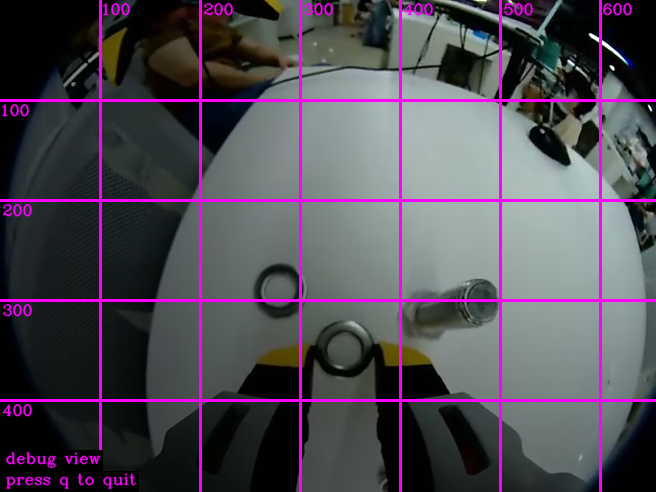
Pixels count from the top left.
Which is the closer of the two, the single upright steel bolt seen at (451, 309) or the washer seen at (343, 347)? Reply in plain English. Between the single upright steel bolt seen at (451, 309) and the washer seen at (343, 347), the one more in the foreground is the single upright steel bolt.
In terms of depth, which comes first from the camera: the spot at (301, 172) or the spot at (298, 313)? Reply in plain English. For the spot at (301, 172) versus the spot at (298, 313), closer to the camera is the spot at (298, 313).
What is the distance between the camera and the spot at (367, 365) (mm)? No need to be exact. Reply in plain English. The camera sees the spot at (367, 365) at a depth of 115 millimetres.
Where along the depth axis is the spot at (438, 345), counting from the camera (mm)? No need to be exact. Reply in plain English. The range from the camera to the spot at (438, 345) is 118 millimetres.
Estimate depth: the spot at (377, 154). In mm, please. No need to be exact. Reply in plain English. The spot at (377, 154) is at a depth of 179 millimetres.
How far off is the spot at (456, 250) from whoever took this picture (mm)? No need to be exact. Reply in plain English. Relative to the camera, the spot at (456, 250) sits at a depth of 142 millimetres.
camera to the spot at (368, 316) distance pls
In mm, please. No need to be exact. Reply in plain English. By my estimate, the spot at (368, 316) is 129 millimetres from the camera.
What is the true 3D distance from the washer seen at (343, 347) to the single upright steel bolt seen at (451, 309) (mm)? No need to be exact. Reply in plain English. Going straight from the washer seen at (343, 347) to the single upright steel bolt seen at (451, 309) covers 71 millimetres.
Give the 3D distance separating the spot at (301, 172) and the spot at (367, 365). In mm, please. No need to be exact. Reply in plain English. The Euclidean distance from the spot at (301, 172) to the spot at (367, 365) measures 153 millimetres.
